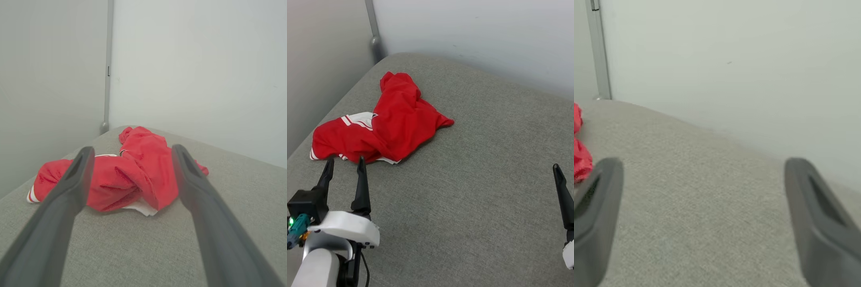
How far into the scene is the spot at <774, 269>, counting from the camera in cm? -> 31.5
At what distance from the camera does the spot at <769, 56> appear in cm? -> 62.2
Q: distance between the spot at <685, 35> and the spot at <797, 114> in cm? -> 25.2
